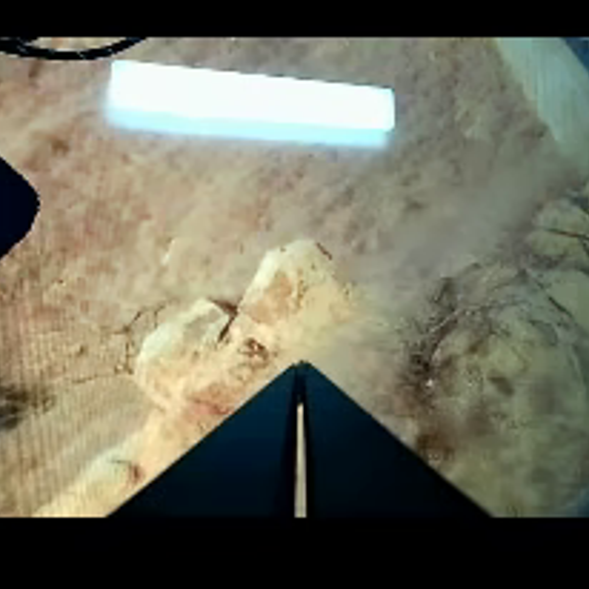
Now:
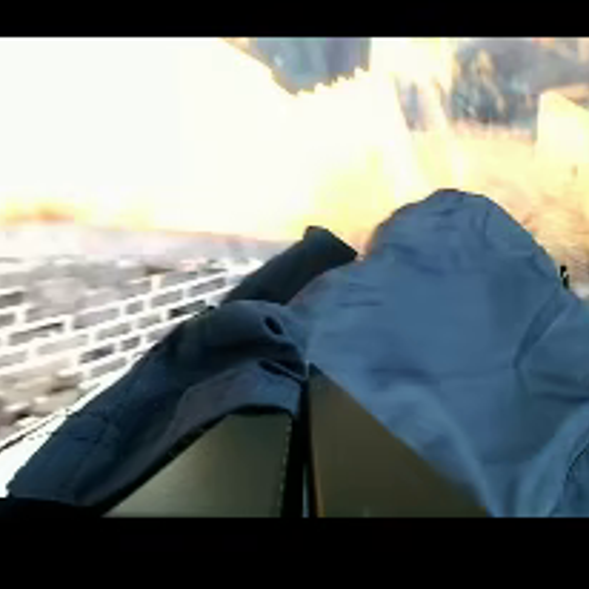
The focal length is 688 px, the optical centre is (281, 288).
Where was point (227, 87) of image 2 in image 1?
out of view
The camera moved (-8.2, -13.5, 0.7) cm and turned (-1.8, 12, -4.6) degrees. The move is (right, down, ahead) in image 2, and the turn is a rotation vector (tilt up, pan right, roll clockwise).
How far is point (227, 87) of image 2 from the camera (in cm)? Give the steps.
Match in image 1: out of view, so can't triangulate
Depth ~ 37.8 cm
